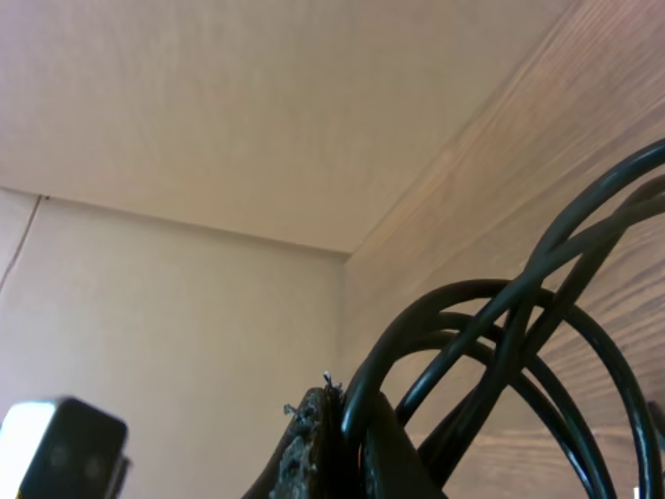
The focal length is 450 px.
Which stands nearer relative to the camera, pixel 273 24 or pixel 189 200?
pixel 273 24

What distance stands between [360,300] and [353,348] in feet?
0.326

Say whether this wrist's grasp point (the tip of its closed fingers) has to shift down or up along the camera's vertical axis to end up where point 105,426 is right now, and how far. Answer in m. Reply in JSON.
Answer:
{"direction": "down", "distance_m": 0.043}

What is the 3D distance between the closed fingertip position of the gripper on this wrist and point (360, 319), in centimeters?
81.4

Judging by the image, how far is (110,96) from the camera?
0.599 meters

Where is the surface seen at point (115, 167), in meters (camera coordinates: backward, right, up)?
(-0.760, -0.356, 0.136)

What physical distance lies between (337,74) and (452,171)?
20.1 centimetres

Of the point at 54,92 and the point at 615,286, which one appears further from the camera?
the point at 54,92

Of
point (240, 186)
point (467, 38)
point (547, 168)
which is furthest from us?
point (240, 186)

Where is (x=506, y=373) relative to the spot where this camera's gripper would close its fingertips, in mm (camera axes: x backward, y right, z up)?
(-3, 33, 7)

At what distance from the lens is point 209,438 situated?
880 millimetres

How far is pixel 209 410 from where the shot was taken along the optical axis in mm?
898

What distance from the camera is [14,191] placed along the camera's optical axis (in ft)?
3.166

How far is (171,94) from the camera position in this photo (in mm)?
584

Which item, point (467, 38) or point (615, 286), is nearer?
point (615, 286)

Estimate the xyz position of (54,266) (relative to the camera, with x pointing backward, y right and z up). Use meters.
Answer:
(-0.926, -0.552, -0.035)

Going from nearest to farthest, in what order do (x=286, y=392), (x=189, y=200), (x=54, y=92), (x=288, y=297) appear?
(x=54, y=92) → (x=189, y=200) → (x=286, y=392) → (x=288, y=297)

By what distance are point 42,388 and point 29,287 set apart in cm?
19.8

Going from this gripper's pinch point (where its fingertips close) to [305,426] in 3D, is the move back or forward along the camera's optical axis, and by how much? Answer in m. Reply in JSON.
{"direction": "back", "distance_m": 0.020}

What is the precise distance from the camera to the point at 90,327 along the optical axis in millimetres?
898

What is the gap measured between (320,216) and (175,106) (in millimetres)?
347

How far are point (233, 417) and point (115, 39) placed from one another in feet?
2.276

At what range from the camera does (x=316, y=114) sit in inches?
23.42

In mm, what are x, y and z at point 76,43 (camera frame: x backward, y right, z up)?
(-520, -288, 232)

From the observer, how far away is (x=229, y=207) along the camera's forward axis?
2.830 feet

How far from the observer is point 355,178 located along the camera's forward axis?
0.731 metres

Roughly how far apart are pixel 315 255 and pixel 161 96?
0.564 m
